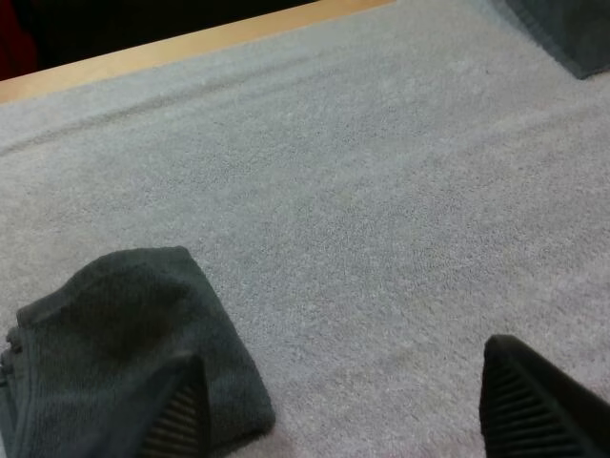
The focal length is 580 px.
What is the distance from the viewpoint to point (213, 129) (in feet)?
1.33

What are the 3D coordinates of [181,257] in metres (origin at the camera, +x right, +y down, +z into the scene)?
(-0.074, 0.010, 0.313)

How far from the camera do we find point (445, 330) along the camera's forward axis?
28.9cm

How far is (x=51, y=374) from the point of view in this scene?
0.917 ft

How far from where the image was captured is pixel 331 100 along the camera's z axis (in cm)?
41.5

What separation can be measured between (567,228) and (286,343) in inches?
6.58

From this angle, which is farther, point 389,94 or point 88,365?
point 389,94

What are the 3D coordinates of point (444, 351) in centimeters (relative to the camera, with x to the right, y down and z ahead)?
(6.1, 5.4, 28.2)

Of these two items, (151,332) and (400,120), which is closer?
(151,332)

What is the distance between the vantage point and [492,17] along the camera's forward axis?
0.46 meters

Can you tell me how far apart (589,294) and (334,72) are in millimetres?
240

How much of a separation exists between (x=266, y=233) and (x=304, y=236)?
23mm

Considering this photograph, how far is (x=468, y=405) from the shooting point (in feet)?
0.86

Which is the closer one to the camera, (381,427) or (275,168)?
(381,427)

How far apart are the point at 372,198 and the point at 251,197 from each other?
75 millimetres

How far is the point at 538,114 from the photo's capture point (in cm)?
38.5

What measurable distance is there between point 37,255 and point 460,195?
0.836 feet

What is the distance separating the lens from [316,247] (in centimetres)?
33.1

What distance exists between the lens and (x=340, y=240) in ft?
1.09

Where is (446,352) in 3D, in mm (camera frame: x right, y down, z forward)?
(62, 55, 281)
